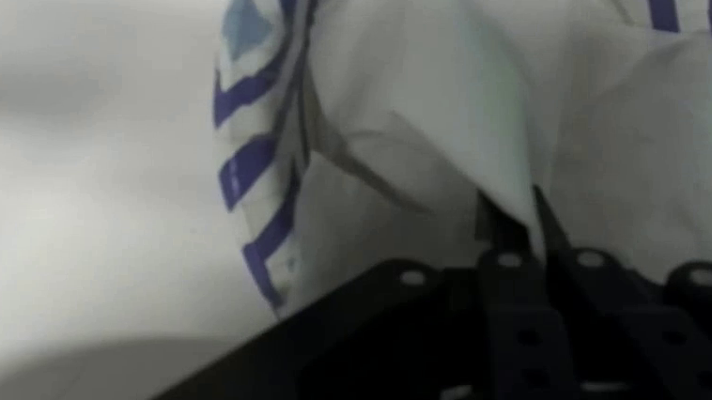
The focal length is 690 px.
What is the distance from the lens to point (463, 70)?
15.2 centimetres

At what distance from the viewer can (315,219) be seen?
0.159 metres

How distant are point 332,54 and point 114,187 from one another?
0.195ft

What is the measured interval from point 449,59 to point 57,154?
91 millimetres

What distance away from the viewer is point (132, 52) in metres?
0.160

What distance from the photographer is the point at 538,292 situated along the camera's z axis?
11.6cm

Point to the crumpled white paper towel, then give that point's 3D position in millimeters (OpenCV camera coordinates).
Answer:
(448, 49), at (21, -34, 153)

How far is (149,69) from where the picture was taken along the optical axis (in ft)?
0.531

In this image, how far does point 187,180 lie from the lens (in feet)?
0.547

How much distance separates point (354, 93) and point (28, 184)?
2.98 inches

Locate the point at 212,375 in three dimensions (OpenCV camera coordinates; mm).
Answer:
(-20, 24, 98)

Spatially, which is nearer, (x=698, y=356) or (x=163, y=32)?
(x=698, y=356)

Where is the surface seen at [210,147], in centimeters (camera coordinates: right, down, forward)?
(-3.5, -1.3, 16.8)

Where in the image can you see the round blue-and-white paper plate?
(256, 71)

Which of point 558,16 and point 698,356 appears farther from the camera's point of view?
point 558,16

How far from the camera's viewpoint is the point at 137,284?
0.539 feet

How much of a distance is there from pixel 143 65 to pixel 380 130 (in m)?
0.058

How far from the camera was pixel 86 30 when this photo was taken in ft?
0.516

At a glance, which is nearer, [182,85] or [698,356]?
[698,356]
